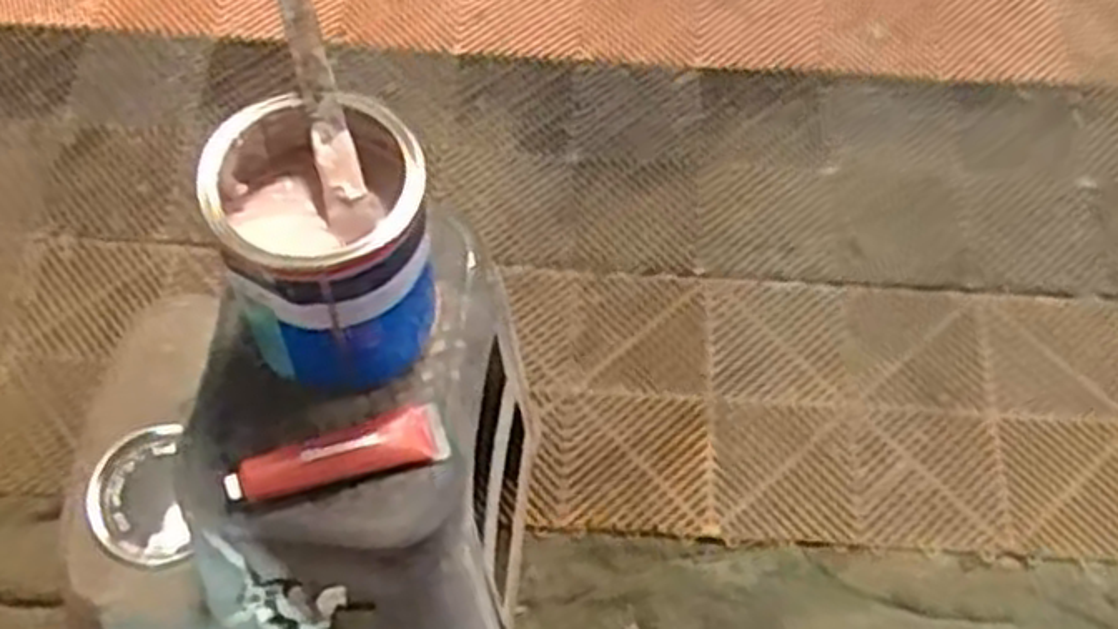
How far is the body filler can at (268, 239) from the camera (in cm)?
94.4
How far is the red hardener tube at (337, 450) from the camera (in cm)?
96.7
